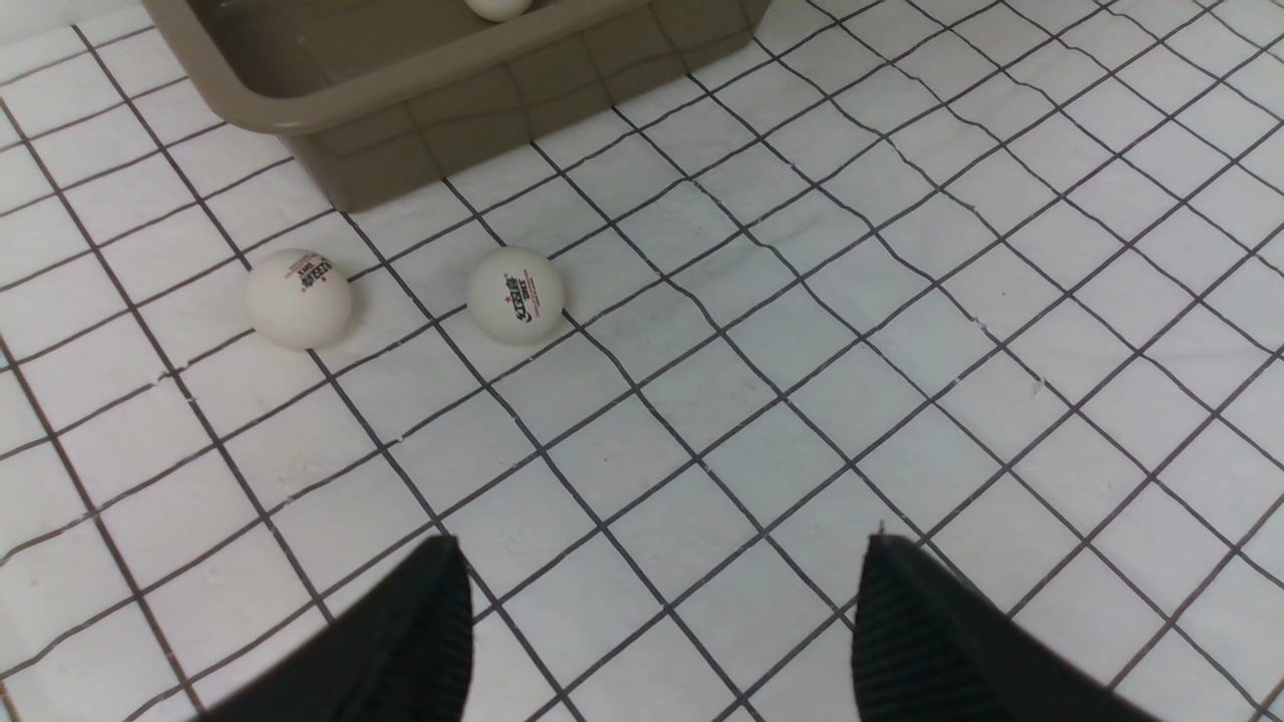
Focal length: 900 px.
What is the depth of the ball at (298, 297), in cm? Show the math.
Actual size ≈ 3.9 cm
Endpoints: (298, 250), (298, 349)
Apparent size = 349 − 250 = 99 px
Depth = focal length × actual size / apparent size = 900 × 3.9 / 99 = 35.5 cm
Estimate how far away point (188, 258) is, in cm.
39.7
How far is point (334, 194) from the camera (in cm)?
39.6
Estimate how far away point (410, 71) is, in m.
0.339
